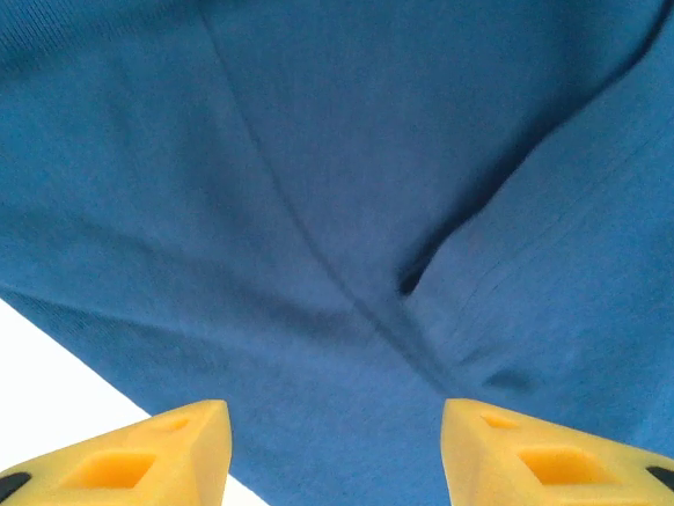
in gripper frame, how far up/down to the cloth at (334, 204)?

In the tool frame, the vertical correction needed to align with the cloth at (334, 204) is 30 mm up.

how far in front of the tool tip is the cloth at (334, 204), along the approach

Counting only the direction the gripper points, the cloth at (334, 204) is ahead of the jaw tips by 49 mm.

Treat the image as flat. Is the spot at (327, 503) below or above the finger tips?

The spot at (327, 503) appears below the finger tips in the image.

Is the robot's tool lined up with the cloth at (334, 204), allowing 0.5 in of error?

No.

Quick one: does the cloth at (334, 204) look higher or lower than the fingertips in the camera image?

The cloth at (334, 204) is higher in the camera image.

